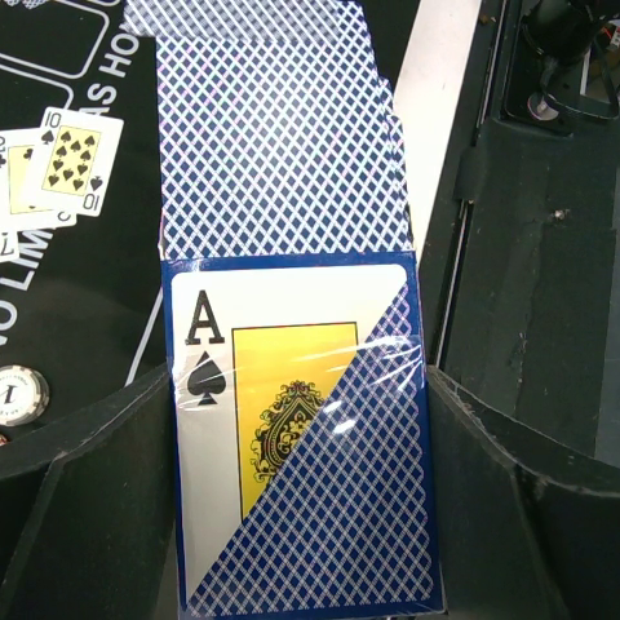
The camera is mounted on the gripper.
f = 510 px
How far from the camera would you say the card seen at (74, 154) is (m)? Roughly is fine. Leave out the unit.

0.40

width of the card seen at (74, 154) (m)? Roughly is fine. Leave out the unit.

0.06

